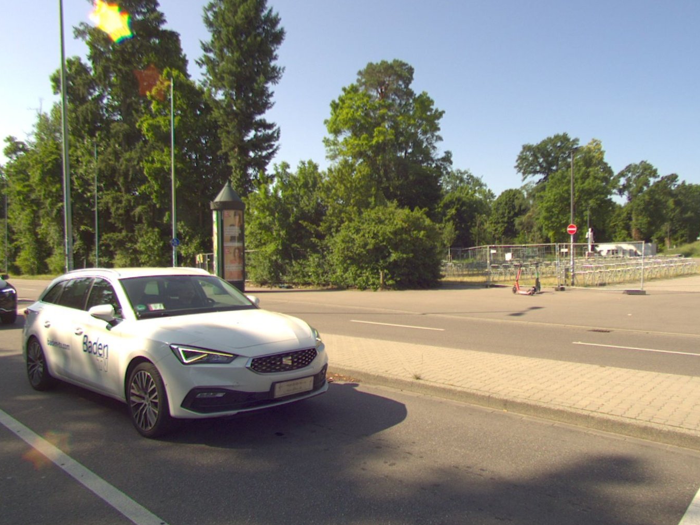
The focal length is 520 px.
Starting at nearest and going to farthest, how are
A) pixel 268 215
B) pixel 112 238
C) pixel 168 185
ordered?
pixel 268 215 → pixel 168 185 → pixel 112 238

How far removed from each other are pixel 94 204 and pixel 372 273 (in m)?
34.9

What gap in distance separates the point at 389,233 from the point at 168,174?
23.3 m

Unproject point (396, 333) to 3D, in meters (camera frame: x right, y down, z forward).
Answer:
(1.02, 1.49, 11.18)

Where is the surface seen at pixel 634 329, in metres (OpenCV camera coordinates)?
(6.77, 1.54, 12.15)

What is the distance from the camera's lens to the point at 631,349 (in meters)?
8.80

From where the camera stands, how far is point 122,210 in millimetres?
43488

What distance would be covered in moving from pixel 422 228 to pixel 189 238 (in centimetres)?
2306

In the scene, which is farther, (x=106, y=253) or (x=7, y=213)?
(x=7, y=213)

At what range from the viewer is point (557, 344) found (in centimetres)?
956

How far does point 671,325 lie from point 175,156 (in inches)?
1476

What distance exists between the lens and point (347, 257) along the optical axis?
25.4 meters

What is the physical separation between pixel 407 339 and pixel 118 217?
46200 mm

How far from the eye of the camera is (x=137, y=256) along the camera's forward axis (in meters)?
45.3

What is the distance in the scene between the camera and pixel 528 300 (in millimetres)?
18944

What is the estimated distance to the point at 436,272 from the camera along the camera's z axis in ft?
84.4

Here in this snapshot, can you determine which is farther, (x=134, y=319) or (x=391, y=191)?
(x=391, y=191)

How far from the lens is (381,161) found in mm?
48661

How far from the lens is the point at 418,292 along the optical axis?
77.9 feet

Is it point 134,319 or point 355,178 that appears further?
point 355,178

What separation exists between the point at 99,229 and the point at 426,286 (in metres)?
36.6

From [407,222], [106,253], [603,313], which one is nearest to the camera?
[603,313]

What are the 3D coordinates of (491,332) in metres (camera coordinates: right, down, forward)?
(3.18, 1.53, 11.51)
